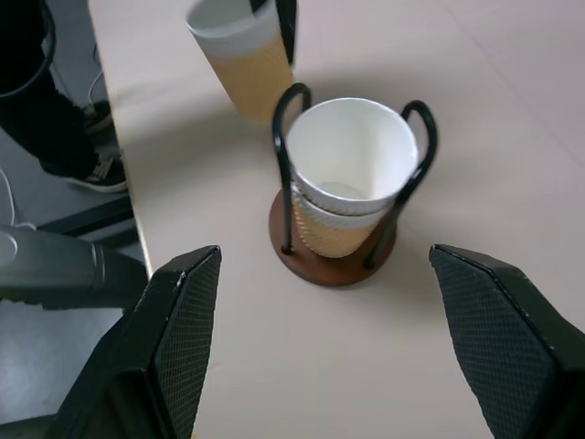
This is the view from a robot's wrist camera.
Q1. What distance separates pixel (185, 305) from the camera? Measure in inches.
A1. 2.8in

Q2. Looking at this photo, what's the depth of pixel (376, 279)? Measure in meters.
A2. 0.296m

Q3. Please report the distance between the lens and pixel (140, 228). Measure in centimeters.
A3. 31.8cm

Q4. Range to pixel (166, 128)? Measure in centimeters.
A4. 36.4cm

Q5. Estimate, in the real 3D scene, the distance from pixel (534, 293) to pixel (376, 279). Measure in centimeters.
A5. 22.9cm

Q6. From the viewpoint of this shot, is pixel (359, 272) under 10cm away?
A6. no

